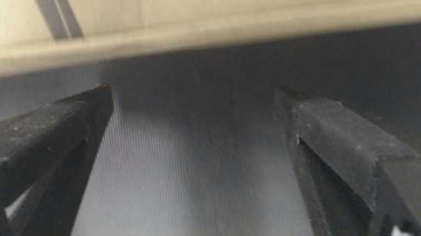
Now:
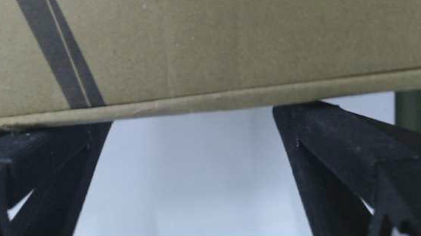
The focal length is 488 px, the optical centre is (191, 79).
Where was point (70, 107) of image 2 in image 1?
moved
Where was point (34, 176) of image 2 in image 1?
on the gripper
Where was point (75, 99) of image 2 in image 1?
moved
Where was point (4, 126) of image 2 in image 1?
moved
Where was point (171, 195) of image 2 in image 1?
out of view
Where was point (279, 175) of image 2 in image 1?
out of view
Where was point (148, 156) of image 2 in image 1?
out of view
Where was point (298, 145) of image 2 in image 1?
on the gripper
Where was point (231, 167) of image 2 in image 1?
out of view
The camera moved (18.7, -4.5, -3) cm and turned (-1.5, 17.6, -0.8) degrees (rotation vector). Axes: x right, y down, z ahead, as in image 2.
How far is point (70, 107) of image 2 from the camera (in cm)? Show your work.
In image 1: it moved, so can't triangulate
Depth by eye ~ 10.5 cm
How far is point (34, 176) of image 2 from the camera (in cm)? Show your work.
In image 1: it moves with the camera, so can't triangulate
Depth by eye ~ 9.9 cm
